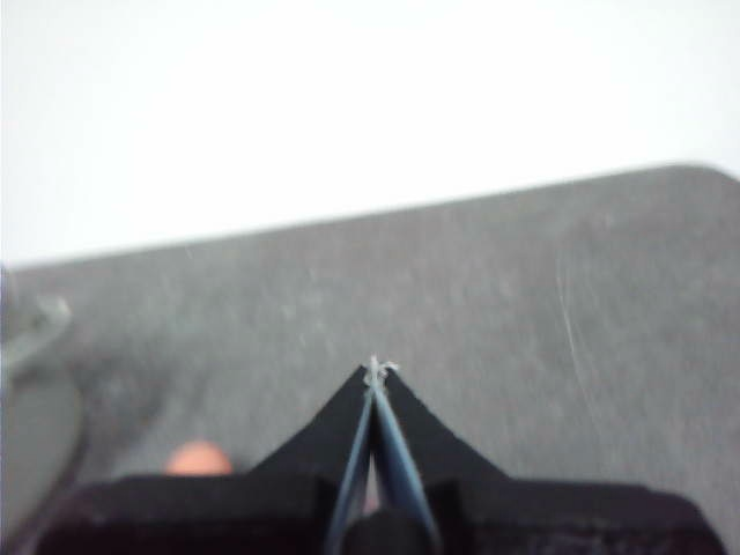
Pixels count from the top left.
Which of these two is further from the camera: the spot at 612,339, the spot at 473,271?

spot at 473,271

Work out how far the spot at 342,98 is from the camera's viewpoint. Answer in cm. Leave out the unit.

70.3

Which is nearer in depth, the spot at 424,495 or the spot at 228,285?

spot at 424,495

